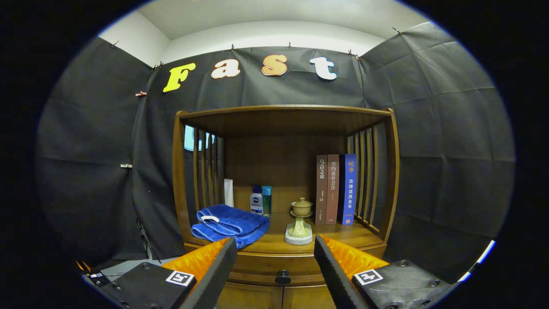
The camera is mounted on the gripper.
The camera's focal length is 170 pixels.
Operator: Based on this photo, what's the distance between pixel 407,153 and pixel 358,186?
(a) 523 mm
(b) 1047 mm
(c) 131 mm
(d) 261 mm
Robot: a
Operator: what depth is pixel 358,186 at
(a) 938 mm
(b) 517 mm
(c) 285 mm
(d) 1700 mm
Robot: b
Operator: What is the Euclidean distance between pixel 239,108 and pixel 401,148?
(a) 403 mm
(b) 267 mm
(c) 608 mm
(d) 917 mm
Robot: d
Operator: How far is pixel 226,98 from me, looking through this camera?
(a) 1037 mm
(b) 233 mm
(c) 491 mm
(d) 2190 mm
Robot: a
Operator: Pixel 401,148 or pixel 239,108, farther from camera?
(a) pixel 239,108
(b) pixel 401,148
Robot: b
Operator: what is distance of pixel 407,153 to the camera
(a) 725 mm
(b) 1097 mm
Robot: a
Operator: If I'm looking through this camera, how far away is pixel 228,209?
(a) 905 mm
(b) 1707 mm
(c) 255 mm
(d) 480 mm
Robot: d
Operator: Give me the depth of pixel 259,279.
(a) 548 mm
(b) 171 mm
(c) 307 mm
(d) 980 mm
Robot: c
